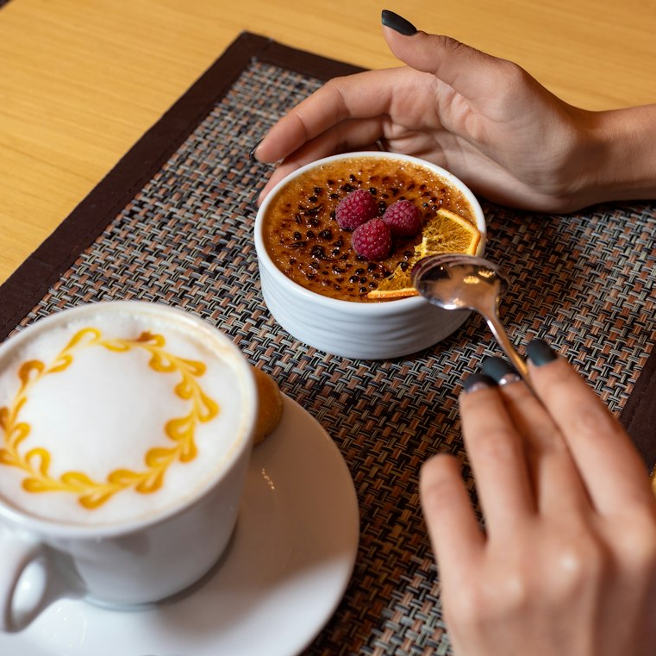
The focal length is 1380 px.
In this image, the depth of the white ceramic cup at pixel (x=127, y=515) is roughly 434 mm.
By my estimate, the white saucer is 474 mm from the camera.
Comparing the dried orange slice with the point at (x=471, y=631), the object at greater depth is the dried orange slice.
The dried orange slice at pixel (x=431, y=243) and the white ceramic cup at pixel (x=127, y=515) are 194 mm apart.
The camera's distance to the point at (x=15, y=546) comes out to 432 mm.
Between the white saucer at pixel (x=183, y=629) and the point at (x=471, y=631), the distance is 103 mm.
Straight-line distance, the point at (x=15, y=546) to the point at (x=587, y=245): 294 mm.
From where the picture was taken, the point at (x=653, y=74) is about 681 mm away.
